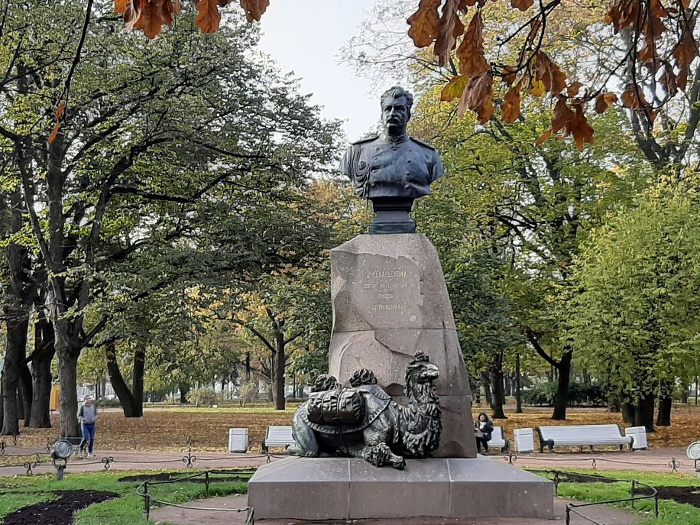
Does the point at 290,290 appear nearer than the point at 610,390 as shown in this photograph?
Yes

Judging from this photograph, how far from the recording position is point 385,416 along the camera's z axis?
8.98 m

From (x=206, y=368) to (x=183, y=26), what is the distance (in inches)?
1140

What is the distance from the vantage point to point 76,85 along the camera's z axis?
19.0 meters

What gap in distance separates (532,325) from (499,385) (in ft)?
24.8

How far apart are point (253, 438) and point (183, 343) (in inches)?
204

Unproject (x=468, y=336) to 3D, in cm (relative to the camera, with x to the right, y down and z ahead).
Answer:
(342, 216, 2459)

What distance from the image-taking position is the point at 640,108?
182 inches

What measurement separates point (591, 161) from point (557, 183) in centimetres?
169

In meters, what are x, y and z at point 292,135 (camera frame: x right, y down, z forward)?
(-1.59, -3.50, 23.07)

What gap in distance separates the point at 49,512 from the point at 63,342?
42.1 ft

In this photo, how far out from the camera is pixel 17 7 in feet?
62.4

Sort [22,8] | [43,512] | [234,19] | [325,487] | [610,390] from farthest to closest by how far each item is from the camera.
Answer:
1. [610,390]
2. [234,19]
3. [22,8]
4. [43,512]
5. [325,487]

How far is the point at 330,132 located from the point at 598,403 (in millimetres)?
34996

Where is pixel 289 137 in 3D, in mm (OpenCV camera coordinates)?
(-1672, -3425, 23008)

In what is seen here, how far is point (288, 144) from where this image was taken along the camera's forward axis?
888 inches

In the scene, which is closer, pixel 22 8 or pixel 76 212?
pixel 22 8

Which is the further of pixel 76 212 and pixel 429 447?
pixel 76 212

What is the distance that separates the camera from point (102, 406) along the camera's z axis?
67877 mm

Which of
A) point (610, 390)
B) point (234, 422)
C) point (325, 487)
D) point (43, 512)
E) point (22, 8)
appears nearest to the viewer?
point (325, 487)

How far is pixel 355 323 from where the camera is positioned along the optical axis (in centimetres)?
1017

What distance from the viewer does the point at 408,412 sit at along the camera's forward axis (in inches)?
358

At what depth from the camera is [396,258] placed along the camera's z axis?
1021cm
